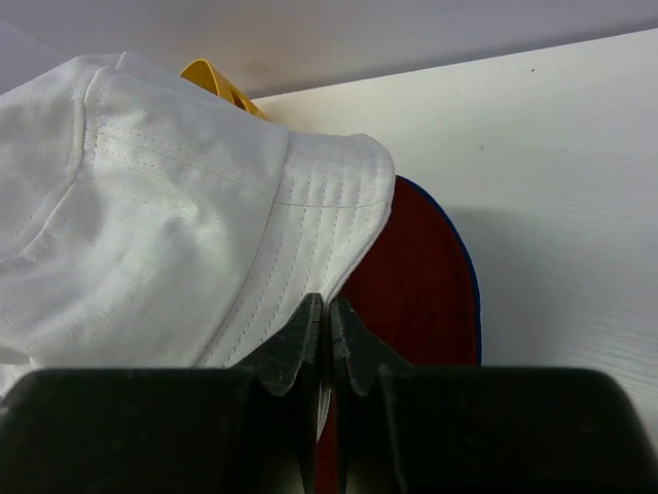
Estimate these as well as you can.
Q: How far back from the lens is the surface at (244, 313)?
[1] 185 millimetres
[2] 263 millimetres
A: 1
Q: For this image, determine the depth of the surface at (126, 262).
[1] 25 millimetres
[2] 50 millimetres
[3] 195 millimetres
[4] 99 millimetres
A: 3
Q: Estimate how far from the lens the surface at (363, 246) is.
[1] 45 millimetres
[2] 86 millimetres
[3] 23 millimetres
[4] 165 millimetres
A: 4
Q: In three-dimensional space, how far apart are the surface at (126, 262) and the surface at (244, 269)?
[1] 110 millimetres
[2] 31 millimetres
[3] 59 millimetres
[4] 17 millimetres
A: 3
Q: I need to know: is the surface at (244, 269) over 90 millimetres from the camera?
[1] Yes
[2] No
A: 1
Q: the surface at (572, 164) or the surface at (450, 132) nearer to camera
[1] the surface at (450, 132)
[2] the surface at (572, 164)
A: 2
